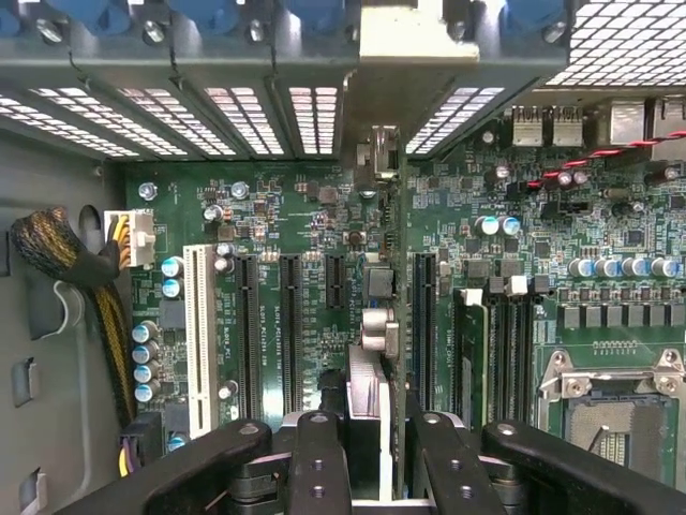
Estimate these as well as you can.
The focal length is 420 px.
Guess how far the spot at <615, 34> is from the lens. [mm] around 119 millimetres
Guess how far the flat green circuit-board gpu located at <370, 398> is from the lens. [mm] around 118 millimetres
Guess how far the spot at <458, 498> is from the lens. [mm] around 74 millimetres
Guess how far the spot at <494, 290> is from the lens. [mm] around 180 millimetres
